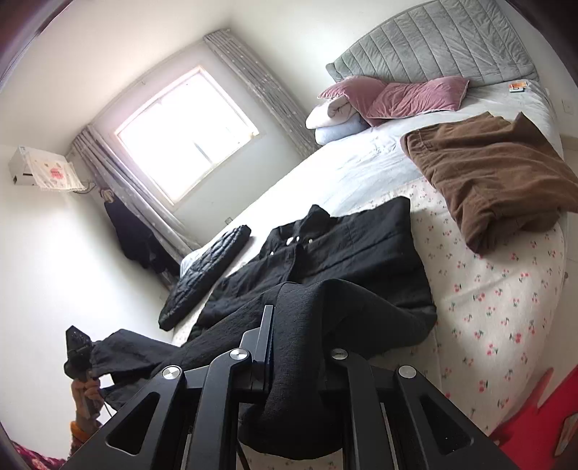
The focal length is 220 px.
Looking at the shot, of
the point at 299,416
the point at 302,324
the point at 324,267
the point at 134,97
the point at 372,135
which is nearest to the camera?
the point at 299,416

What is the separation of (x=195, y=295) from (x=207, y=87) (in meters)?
2.731

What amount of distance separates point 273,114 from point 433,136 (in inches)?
93.25

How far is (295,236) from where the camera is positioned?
595 mm

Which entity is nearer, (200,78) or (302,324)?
(302,324)

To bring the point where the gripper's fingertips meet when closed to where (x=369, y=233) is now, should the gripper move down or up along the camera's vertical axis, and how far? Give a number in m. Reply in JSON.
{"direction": "up", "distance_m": 0.071}

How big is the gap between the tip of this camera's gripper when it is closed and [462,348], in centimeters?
21.9

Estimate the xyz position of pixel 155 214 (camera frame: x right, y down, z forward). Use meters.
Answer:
(-1.425, -0.400, 2.025)

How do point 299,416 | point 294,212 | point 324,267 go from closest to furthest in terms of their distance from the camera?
point 299,416, point 324,267, point 294,212

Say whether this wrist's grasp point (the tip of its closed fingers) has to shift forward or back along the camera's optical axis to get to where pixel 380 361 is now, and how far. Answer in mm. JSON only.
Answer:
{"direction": "forward", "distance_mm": 115}

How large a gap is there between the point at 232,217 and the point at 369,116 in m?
1.904

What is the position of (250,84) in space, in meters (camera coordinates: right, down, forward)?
(-0.494, -2.072, 2.129)

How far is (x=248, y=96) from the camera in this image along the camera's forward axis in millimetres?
2273

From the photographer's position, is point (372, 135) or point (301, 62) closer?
point (372, 135)

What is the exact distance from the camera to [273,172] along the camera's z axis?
2.643 m

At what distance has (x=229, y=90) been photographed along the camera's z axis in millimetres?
2183

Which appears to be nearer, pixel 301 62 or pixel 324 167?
pixel 324 167

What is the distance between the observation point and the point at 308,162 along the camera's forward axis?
1517 mm

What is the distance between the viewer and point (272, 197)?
51.60 inches

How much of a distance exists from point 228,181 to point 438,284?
8.511 feet

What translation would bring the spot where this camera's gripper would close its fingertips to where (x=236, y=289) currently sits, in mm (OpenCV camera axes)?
(-150, 67, 467)

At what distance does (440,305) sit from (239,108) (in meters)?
2.888

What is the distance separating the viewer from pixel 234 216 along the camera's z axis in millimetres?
2606

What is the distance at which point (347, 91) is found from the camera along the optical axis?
1234mm

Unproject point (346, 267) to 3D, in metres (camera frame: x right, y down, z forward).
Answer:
(0.096, 0.026, 0.372)

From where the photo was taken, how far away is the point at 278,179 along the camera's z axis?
8.802 feet

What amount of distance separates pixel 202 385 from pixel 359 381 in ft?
0.179
